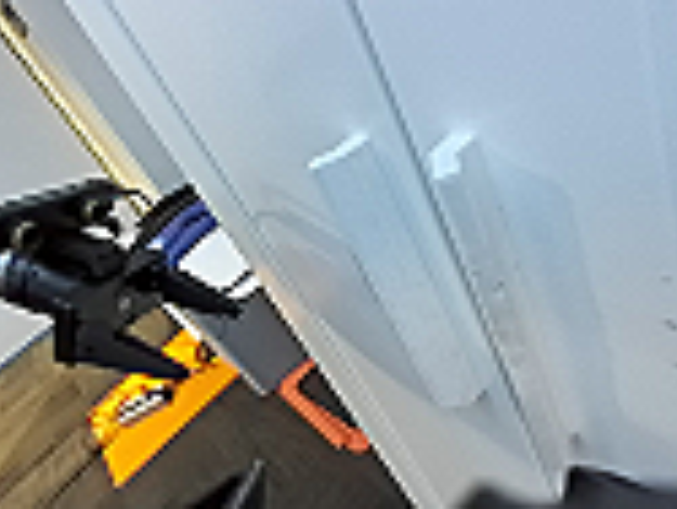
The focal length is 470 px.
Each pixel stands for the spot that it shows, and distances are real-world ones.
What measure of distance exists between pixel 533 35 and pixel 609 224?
7.5 centimetres

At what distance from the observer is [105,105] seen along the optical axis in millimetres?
1583

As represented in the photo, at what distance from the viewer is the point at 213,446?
1585 millimetres

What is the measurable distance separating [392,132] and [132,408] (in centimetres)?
195.2

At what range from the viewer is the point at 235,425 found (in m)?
1.61

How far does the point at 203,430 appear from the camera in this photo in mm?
1663

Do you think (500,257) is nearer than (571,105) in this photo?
No

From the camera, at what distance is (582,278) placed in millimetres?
204

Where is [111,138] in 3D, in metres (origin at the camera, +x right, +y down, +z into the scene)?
(-0.806, -0.413, 1.665)

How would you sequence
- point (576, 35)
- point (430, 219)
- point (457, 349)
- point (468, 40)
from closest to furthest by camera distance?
point (576, 35) → point (468, 40) → point (430, 219) → point (457, 349)

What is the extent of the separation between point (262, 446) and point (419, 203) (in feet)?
4.69

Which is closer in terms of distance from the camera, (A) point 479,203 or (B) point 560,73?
(B) point 560,73

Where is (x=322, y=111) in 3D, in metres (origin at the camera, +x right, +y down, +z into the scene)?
(-0.009, -0.079, 0.259)

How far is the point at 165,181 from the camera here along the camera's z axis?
1766 mm

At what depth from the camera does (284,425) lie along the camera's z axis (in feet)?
4.97

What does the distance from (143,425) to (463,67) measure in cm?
197.4

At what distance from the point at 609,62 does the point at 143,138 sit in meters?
1.76

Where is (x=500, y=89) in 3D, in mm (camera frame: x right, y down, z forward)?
(59, -60, 172)

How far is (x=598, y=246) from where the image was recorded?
0.19 metres

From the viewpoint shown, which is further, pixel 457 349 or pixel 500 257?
pixel 457 349

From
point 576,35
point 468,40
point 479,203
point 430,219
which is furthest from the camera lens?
point 430,219

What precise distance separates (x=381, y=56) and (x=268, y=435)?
1.49 metres

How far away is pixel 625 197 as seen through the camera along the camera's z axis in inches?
6.49
